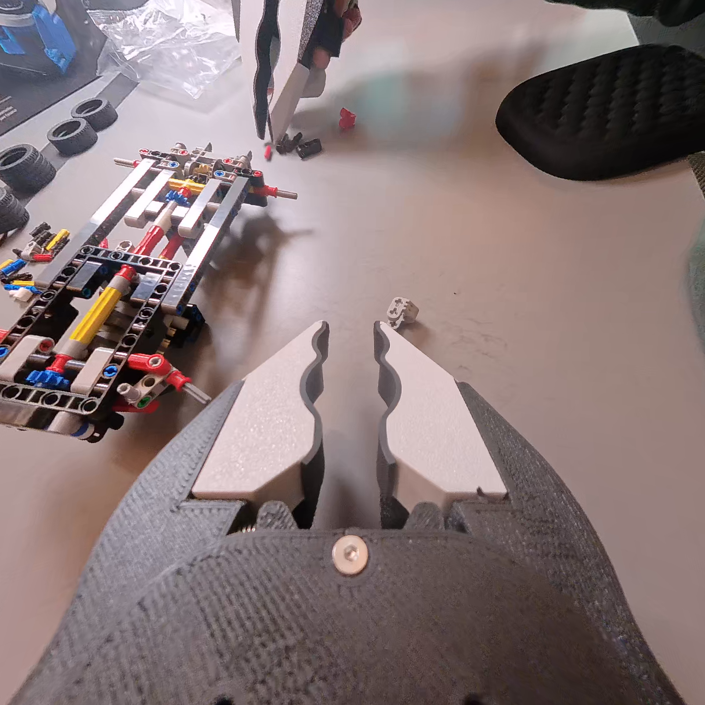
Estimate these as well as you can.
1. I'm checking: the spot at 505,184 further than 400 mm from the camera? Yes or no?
no
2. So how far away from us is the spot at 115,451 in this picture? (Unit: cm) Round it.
17 cm
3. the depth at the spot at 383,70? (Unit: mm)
330 mm
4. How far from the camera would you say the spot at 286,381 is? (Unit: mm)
95 mm
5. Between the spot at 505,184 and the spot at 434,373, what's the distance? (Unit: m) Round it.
0.21 m
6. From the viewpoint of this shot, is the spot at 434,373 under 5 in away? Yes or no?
yes
